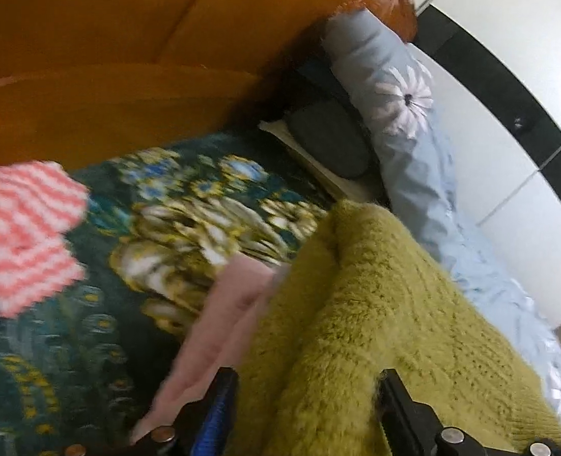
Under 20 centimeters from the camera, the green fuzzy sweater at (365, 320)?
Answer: yes
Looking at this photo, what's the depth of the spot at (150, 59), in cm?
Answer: ~28.0 centimeters
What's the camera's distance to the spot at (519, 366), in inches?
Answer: ~7.5 inches
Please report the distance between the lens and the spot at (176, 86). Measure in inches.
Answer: ~13.9 inches
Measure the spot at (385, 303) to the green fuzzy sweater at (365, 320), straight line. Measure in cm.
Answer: ~1.7 centimeters
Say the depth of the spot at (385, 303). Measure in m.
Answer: ~0.125 meters
